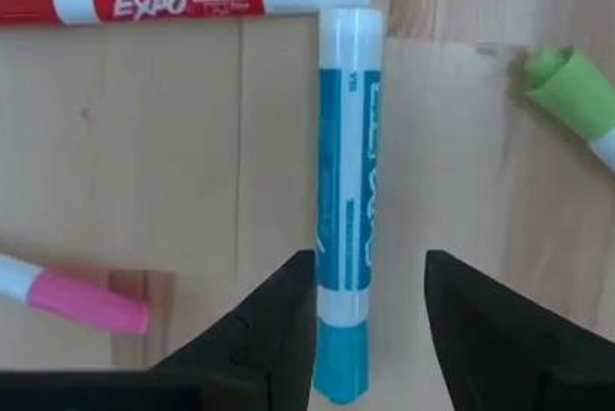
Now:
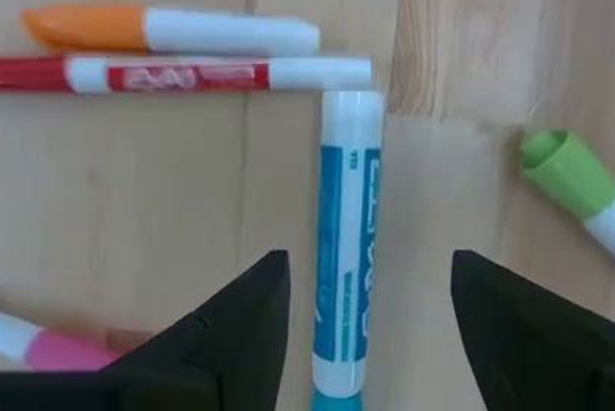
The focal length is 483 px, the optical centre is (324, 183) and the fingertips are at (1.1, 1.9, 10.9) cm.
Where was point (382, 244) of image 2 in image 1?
[384, 171]
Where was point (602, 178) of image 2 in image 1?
[609, 97]
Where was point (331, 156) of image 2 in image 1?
[329, 79]
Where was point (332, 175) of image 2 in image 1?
[331, 99]
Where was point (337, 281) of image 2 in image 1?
[338, 209]
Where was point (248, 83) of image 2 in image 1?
[241, 6]
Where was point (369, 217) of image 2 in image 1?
[370, 142]
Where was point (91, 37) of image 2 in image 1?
out of view
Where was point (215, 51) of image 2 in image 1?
out of view
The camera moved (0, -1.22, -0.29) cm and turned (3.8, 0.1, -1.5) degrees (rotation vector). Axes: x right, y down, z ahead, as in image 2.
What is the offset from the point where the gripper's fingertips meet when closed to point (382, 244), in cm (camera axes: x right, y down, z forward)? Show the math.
In image 1: (384, 171)
Lens distortion: small
Corrected for the turn = (384, 171) rotated by (-3.8, -0.1, 1.5) degrees = (383, 205)
Disparity in y = 205 - 244 = -39 px
Pixels from centre = 205 - 183 = 22 px
Depth = (focal length × move down - pixels from centre × move ahead) / disparity = (483 × (-1.22) - 22 × (-0.29)) / (-39) = (-589.26 - (-6.38)) / (-39) = -582.88 / (-39) = 14.9 cm
Right of the camera = (x - centre x) × depth / focal length = (382 - 324) × 14.9 / 483 = 1.8 cm
Down from the camera = (y - centre y) × depth / focal length = (244 - 183) × 14.9 / 483 = 1.9 cm
Offset = (right, down, depth) - fingertips = (1.8, 1.9, 14.9) - (1.1, 1.9, 10.9) = (0.7, 0.0, 4.0) cm
Between the fingers? no
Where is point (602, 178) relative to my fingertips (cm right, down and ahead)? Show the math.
In image 1: (609, 97)
Lens distortion: small
Corrected for the turn = (609, 97) rotated by (-3.8, -0.1, 1.5) degrees = (607, 137)
Disparity in y = 137 - 178 = -41 px
Pixels from centre = 137 - 183 = -46 px
Depth = (focal length × move down - pixels from centre × move ahead) / disparity = (483 × (-1.22) - (-46) × (-0.29)) / (-41) = (-589.26 - 13.34) / (-41) = -602.6 / (-41) = 14.7 cm
Right of the camera = (x - centre x) × depth / focal length = (602 - 324) × 14.7 / 483 = 8.5 cm
Down from the camera = (y - centre y) × depth / focal length = (178 - 183) × 14.7 / 483 = -0.2 cm
Offset = (right, down, depth) - fingertips = (8.5, -0.2, 14.7) - (1.1, 1.9, 10.9) = (7.4, -2.1, 3.8) cm
Between the fingers? no
